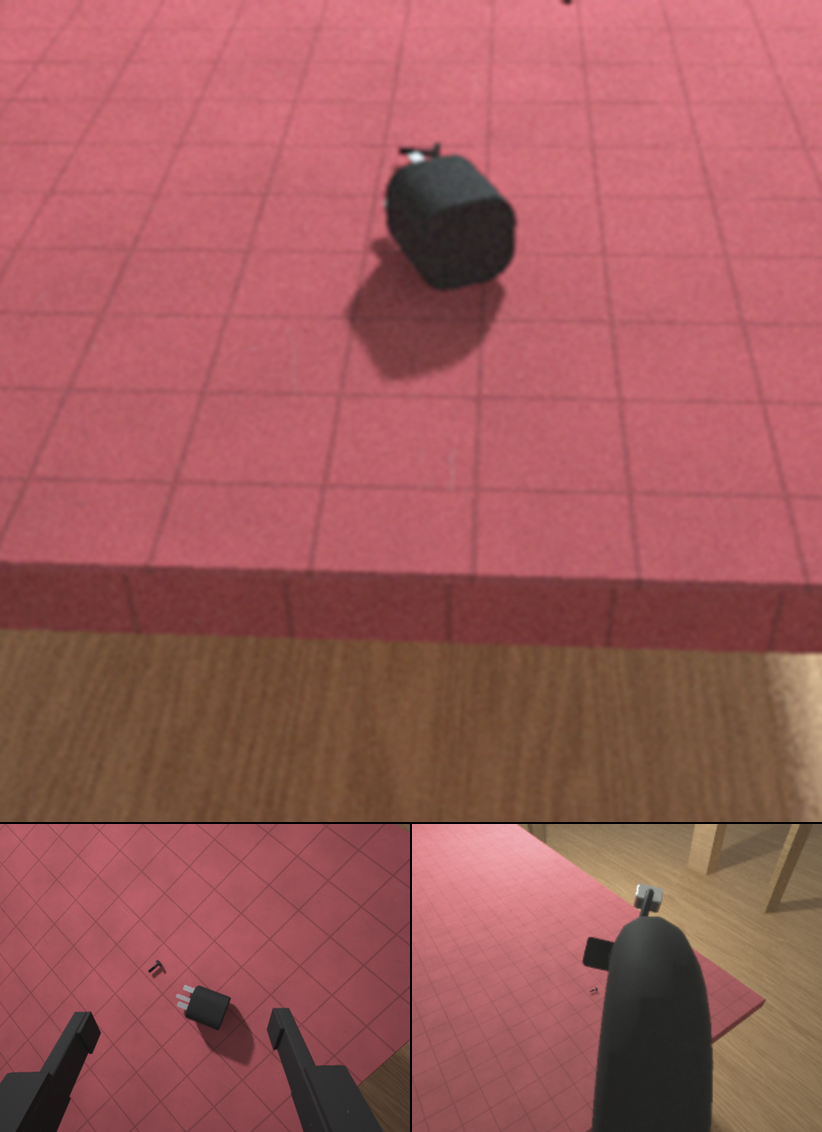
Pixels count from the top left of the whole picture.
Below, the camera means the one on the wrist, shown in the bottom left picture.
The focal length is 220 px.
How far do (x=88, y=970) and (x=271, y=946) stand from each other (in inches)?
9.89

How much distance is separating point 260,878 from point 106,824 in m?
0.242

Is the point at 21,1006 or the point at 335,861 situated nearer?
the point at 335,861

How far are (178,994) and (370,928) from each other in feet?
0.765

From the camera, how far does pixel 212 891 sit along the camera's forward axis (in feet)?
0.930

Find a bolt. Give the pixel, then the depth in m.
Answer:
[155,965], 0.282 m

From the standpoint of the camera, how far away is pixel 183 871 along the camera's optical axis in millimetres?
291

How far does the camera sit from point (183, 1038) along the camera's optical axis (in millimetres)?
276

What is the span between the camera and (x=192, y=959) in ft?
0.923

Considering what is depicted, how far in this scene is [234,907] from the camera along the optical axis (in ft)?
0.910

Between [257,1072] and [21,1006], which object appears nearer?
[257,1072]

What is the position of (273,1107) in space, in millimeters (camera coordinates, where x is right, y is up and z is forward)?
(79, -151, 254)

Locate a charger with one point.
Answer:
(205, 1006)

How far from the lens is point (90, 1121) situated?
288 millimetres

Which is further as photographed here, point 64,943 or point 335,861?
point 64,943

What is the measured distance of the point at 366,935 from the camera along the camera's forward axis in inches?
9.89

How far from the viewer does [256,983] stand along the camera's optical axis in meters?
0.267

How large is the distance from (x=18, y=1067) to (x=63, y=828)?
363 mm

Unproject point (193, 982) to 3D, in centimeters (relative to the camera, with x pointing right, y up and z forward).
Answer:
(-1.5, -0.5, 27.9)
